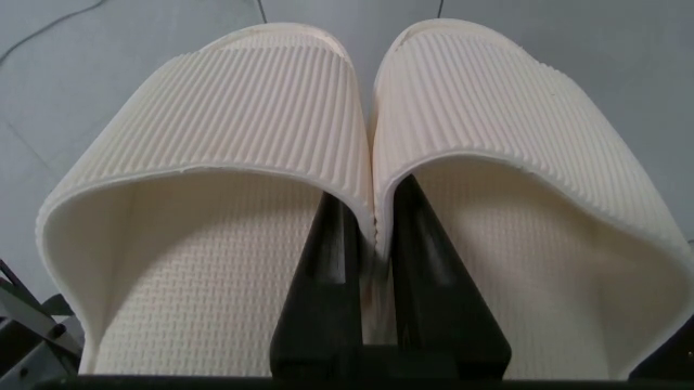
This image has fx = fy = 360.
### is pixel column 676, row 133 closer than 10 cm to the camera
Answer in JSON.
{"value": false}

### Pick the farther one: pixel column 669, row 155 or pixel column 36, row 65. Answer in JSON.
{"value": "pixel column 36, row 65"}

### Estimate how far from the lens pixel column 41, row 92 is. (in cm) A rough figure will do. Answer in JSON.
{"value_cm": 90}

### how far away is pixel column 221, row 23 from the camera in this shot
(in cm) A rough figure will do. Answer in JSON.
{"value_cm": 91}

### Please report the distance between the lens and pixel column 55, row 74. (in cm) A rough figure will do. Answer in JSON.
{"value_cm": 92}

### Looking at this photo, what's the depth of pixel column 117, row 29, in cm? A rough figure will do. Answer in JSON.
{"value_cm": 95}

### I need the actual distance from pixel column 669, row 155 to pixel column 41, row 92, not the on-screen one. (in cm) A rough figure will do. Answer in JSON.
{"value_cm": 123}

